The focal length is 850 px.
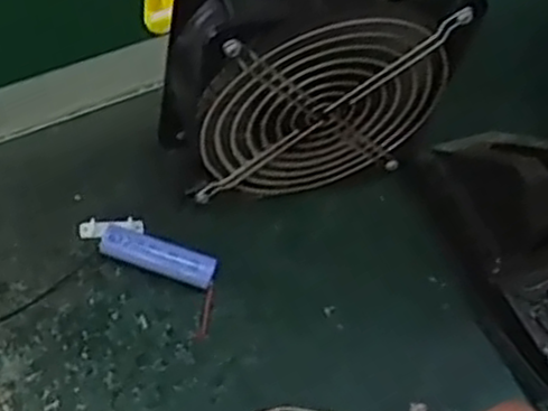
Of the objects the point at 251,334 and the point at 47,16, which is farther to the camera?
the point at 47,16

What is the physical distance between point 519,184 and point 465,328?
8.6cm

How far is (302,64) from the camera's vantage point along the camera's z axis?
42.2 cm

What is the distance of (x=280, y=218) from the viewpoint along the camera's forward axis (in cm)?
50.5

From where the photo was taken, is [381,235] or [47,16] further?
[47,16]

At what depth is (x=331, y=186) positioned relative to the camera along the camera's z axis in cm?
51.7

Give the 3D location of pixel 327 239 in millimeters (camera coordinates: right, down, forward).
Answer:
(30, 19, 504)

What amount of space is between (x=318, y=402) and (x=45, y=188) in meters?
0.20

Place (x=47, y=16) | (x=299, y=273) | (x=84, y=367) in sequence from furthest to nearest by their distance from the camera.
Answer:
(x=47, y=16)
(x=299, y=273)
(x=84, y=367)

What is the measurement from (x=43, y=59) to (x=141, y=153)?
0.21 metres

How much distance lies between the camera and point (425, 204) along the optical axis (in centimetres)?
51.3

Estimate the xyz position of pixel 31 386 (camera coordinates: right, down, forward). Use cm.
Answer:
(-12.4, 9.4, 42.7)

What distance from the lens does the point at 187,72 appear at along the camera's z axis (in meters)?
0.43

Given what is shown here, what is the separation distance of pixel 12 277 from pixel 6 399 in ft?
0.23

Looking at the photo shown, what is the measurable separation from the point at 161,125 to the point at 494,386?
232mm

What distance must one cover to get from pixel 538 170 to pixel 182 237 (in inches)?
7.57

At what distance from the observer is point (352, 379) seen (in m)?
0.47

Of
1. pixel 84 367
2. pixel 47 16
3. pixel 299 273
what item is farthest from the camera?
pixel 47 16

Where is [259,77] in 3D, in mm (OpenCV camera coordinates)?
(-8, -62, 417)

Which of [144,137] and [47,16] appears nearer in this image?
[144,137]

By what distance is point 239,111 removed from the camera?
435 millimetres

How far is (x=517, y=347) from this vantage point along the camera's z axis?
480 mm

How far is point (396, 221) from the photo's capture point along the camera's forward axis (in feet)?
1.68
